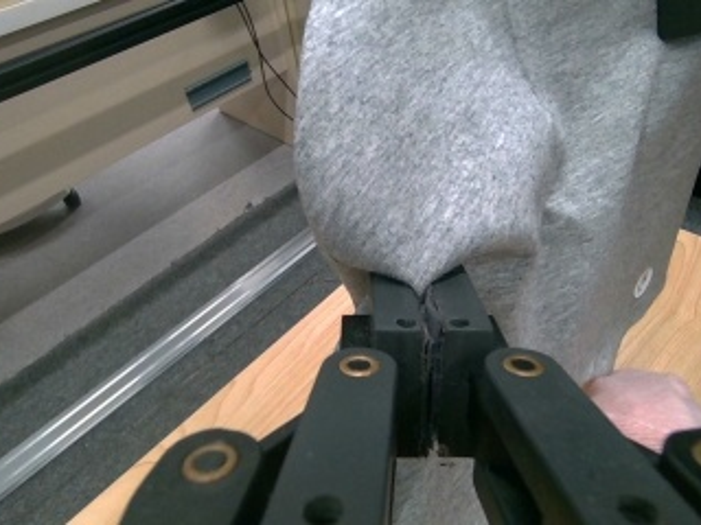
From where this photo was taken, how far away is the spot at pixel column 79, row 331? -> 126.8 cm from the camera.
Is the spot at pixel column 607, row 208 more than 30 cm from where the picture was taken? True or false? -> False
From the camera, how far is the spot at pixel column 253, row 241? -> 142.5 cm.
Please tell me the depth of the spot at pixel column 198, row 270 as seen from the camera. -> Roughly 137.0 cm from the viewpoint.
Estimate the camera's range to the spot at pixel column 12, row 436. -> Depth: 108.7 cm.
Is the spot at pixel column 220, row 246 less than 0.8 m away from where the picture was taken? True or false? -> False
